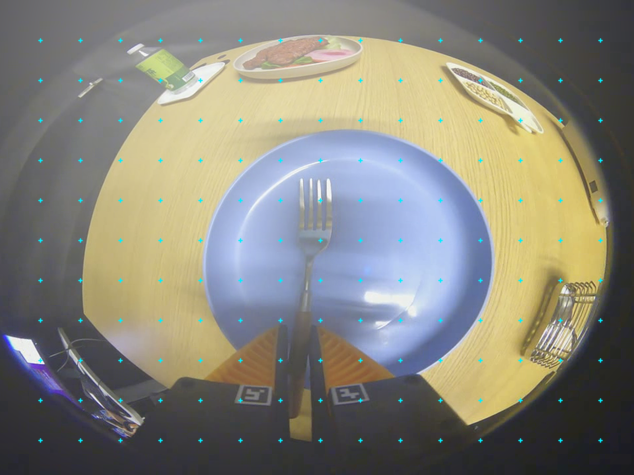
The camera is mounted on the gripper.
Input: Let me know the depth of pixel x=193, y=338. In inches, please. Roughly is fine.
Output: 6 inches
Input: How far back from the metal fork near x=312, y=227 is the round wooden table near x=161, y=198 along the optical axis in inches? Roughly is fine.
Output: 2 inches
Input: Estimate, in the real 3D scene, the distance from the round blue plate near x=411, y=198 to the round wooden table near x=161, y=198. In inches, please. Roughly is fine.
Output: 10 inches
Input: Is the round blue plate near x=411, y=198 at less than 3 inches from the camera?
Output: no
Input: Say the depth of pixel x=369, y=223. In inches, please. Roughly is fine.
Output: 6 inches
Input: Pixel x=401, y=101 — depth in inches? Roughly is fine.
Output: 7 inches
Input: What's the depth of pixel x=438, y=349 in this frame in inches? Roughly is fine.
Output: 4 inches
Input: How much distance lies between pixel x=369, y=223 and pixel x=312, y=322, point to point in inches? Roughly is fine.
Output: 4 inches
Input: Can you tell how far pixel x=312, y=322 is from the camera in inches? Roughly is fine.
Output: 6 inches
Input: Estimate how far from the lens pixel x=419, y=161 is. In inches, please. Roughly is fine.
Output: 5 inches
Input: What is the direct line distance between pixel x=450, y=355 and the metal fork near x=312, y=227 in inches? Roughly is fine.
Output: 7 inches
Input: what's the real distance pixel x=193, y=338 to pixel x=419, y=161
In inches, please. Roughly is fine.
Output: 10 inches
